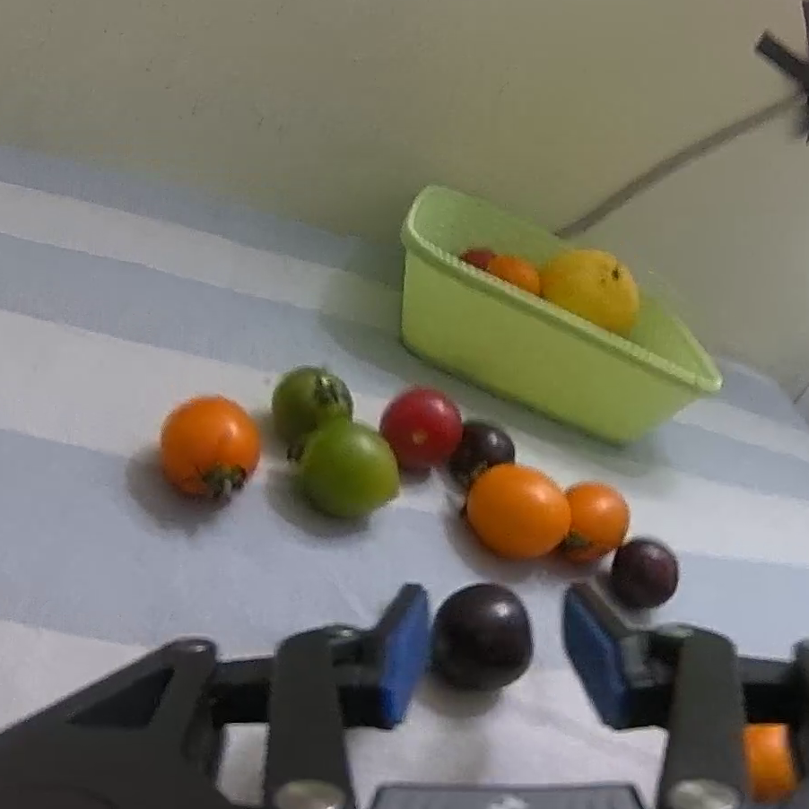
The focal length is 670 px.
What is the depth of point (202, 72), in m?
0.30
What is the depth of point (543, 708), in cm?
18.5
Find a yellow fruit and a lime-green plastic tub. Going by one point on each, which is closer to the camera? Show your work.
Yellow fruit: at (587, 283), depth ≈ 38.1 cm
Lime-green plastic tub: at (523, 349), depth ≈ 29.6 cm
Comparison: 29.6 < 38.1
Answer: lime-green plastic tub
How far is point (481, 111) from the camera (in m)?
0.38
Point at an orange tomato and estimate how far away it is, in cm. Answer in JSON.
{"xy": [209, 438], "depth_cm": 16.7}
